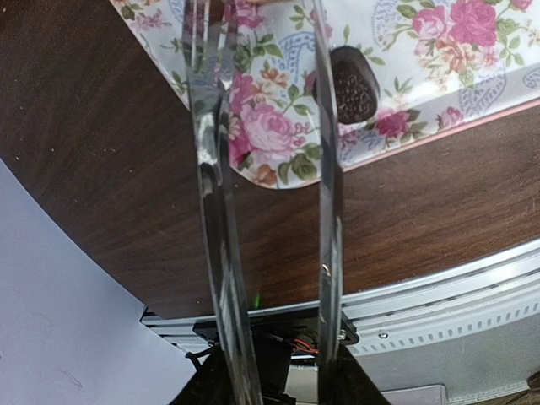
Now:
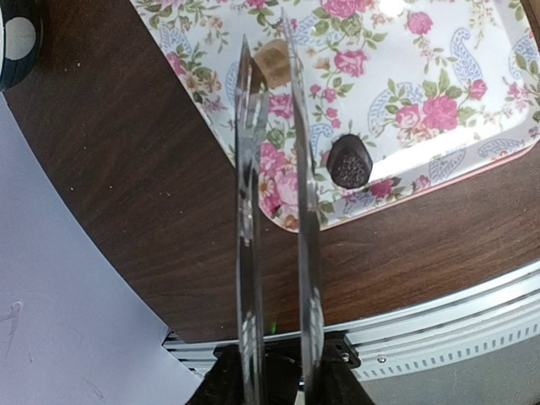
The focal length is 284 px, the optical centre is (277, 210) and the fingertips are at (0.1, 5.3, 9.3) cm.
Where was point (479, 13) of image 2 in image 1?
out of view
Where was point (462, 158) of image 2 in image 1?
[503, 87]
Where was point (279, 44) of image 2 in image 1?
out of view
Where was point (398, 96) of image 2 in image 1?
out of view
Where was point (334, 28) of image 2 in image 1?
out of view
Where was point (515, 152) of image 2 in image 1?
out of view
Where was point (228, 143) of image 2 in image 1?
[171, 70]
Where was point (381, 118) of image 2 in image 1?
[392, 23]
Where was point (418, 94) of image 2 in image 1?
out of view
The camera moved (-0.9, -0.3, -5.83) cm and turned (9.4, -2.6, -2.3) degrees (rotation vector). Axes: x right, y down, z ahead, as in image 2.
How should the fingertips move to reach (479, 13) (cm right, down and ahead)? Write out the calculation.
Match in image 1: out of view, so can't triangulate
Estimated depth ≈ 11.1 cm
Right of the camera ≈ 12.0 cm
Down from the camera ≈ -11.6 cm
From the fingertips = (right, down, depth) - fingertips = (12.0, -11.6, 11.1) - (0.1, 5.3, 9.3) = (11.9, -16.9, 1.8) cm
Between the fingers? no
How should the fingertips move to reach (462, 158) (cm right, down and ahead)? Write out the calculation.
Match in image 1: (503, 87)
Lens distortion: too large to triangulate
Estimated depth ≈ 15.5 cm
Right of the camera ≈ 12.0 cm
Down from the camera ≈ -3.4 cm
From the fingertips = (right, down, depth) - fingertips = (12.0, -3.4, 15.5) - (0.1, 5.3, 9.3) = (11.9, -8.7, 6.2) cm
Between the fingers? no
